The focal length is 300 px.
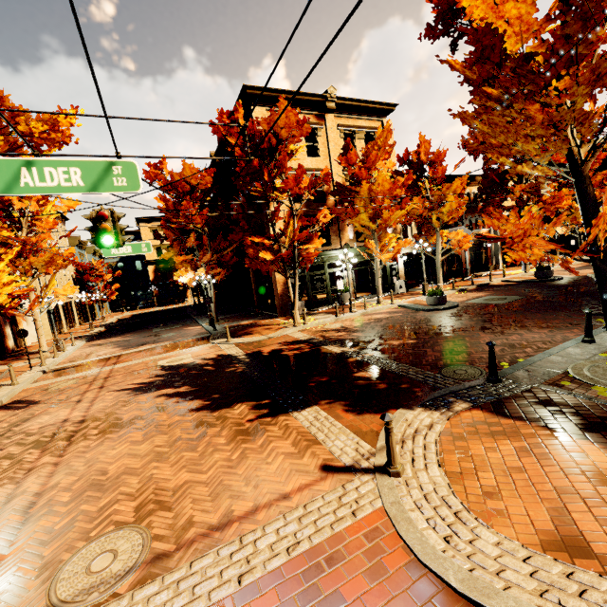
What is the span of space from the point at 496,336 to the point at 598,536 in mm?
7862

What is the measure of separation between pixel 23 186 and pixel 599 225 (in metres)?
8.40

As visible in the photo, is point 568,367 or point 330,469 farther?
point 568,367

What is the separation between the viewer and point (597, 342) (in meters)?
7.77

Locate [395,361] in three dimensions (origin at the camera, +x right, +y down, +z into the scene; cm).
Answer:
(268, 171, 890)

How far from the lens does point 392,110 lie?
22.7 m

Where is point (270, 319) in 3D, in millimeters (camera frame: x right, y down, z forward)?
(-2136, 1022, 19812)

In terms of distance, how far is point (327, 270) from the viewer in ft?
69.9

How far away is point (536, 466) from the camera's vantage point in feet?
13.2

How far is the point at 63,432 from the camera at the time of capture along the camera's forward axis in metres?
7.33

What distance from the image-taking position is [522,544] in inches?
120

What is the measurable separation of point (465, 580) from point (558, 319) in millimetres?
11299

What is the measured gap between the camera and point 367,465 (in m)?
4.61

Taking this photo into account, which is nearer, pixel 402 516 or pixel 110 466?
pixel 402 516

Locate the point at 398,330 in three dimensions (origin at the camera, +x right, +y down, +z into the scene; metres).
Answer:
(3.93, 1.12, 12.52)

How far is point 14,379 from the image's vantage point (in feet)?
39.5

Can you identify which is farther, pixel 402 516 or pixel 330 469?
pixel 330 469

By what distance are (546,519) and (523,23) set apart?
24.5ft

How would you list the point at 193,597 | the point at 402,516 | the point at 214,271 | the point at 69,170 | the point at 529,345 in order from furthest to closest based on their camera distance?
the point at 214,271 > the point at 529,345 > the point at 69,170 > the point at 402,516 > the point at 193,597

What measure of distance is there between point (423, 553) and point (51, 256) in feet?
67.2

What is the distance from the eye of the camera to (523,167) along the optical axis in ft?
21.8

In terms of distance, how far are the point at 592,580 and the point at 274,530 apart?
3045mm

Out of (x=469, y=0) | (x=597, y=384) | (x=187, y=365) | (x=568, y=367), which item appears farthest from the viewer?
(x=187, y=365)
